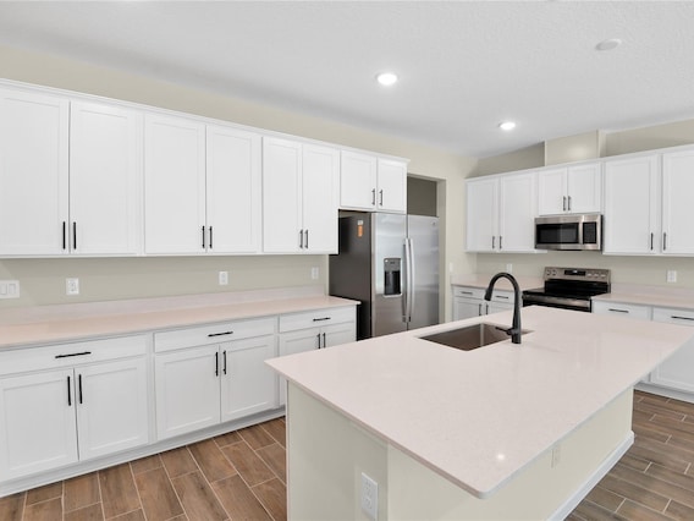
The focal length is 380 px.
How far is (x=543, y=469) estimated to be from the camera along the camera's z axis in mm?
1800

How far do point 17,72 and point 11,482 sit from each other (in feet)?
8.38

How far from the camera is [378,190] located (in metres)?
4.01

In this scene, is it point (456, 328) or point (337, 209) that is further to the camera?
point (337, 209)

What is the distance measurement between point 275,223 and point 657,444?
3.39 metres

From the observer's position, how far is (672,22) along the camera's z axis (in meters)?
2.14

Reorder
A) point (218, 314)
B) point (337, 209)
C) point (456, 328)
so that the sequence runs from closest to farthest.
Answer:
point (456, 328)
point (218, 314)
point (337, 209)

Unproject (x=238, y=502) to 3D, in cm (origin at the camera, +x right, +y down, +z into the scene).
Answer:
(-60, 136, 218)

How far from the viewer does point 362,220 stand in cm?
374

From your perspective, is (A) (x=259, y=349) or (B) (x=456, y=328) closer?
(B) (x=456, y=328)

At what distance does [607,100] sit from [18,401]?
190 inches

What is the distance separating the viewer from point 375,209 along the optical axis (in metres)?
4.01

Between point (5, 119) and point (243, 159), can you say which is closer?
point (5, 119)

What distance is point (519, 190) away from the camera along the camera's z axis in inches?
186

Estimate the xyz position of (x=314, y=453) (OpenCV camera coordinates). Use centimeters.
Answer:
(-13, 80, 159)

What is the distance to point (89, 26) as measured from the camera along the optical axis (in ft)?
7.72

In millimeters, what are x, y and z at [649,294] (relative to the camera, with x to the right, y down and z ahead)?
(3192, 354, 3912)

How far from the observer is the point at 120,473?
2468mm

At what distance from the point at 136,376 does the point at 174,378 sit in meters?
0.24

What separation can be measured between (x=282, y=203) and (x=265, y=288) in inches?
33.1

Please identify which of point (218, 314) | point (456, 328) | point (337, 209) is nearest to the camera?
point (456, 328)

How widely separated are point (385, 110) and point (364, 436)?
3.13 metres

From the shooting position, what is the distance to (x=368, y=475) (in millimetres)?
1279
